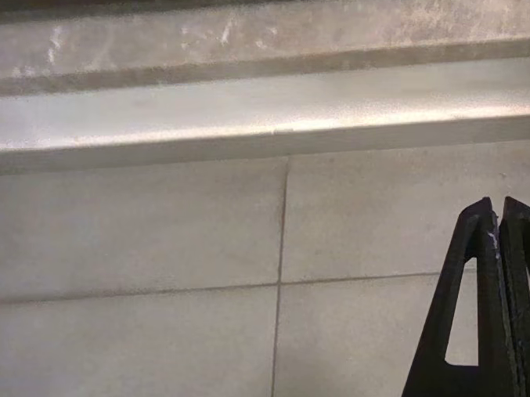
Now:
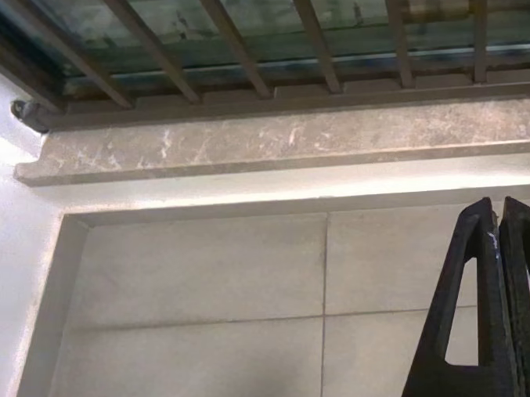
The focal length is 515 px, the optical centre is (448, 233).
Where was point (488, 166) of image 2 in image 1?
[491, 84]
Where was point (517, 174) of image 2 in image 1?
[528, 98]
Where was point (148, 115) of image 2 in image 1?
[26, 1]
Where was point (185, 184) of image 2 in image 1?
[97, 111]
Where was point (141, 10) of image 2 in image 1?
out of view
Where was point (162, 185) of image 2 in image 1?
[67, 112]
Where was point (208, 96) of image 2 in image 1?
out of view
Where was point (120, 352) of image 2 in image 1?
[16, 332]
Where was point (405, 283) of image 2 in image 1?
[385, 242]
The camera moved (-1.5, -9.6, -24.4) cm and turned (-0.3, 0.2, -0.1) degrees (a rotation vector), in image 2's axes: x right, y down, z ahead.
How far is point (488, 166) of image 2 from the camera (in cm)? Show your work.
Match in image 1: (491, 84)
Lens distortion: small
With the camera's turn undone = (491, 84) rotated by (0.3, -0.2, 0.1) degrees = (490, 81)
Disparity in y = 81 - 166 = -85 px
Pixels from centre = 81 - 233 = -152 px
Depth = (focal length * move down - pixels from centre * move ahead) / disparity = (515 * (-9.6) - (-152) * (-24.4)) / (-85) = (-4944 - 3708.8) / (-85) = -8652.8 / (-85) = 101.8 cm
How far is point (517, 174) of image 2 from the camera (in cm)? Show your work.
Match in image 1: (528, 98)
Lens distortion: small
With the camera's turn undone = (528, 98) rotated by (0.3, -0.2, 0.1) degrees = (527, 95)
Disparity in y = 95 - 174 = -79 px
Pixels from centre = 95 - 233 = -138 px
Depth = (focal length * move down - pixels from centre * move ahead) / disparity = (515 * (-9.6) - (-138) * (-24.4)) / (-79) = (-4944 - 3367.2) / (-79) = -8311.2 / (-79) = 105.2 cm
